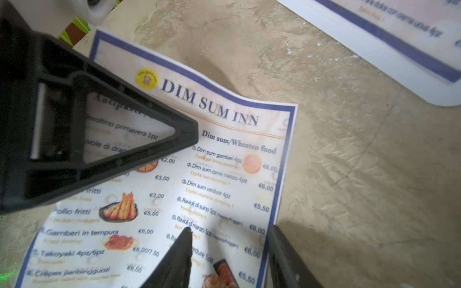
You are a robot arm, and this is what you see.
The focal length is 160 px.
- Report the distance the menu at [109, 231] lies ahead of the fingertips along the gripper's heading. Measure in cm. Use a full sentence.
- Only counting the approach direction, the menu at [109, 231] is forward of the fingertip plane by 1.4 centimeters.
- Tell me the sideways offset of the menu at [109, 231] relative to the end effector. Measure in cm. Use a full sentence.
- Seen from the wrist camera, the menu at [109, 231] is offset from the fingertips by 8.6 centimeters left.
